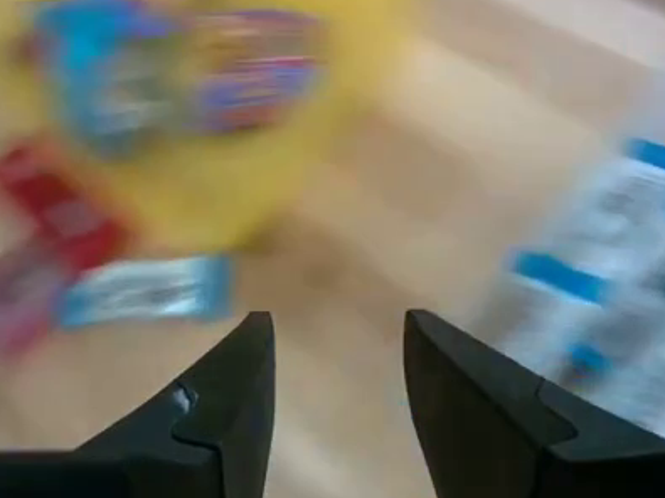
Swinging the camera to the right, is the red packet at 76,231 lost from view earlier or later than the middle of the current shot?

Earlier.

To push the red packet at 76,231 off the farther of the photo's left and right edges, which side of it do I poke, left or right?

Left.

